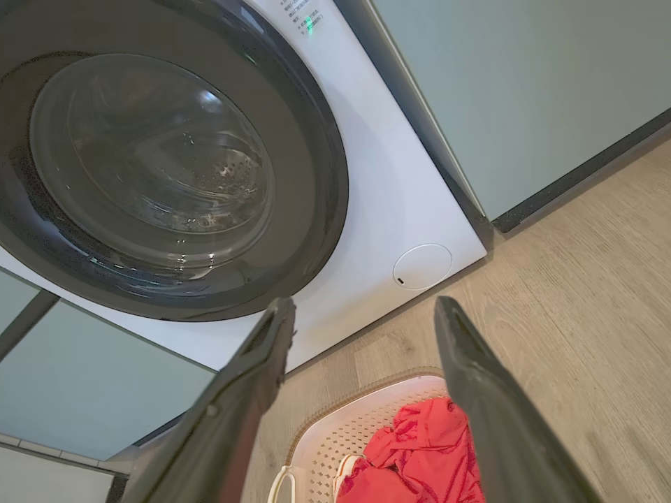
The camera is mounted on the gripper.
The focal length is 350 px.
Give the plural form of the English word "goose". The plural of "goose" is "geese".
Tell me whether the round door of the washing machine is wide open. No, the round door is closed.
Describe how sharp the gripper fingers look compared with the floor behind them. The gripper fingers look soft and blurry, while the floor behind them is somewhat clearer.
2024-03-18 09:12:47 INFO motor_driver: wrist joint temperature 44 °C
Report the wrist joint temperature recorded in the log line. 44 °C
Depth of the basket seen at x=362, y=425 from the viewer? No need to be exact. approximately 53 centimetres
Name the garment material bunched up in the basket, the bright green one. It's red fabric, not green.
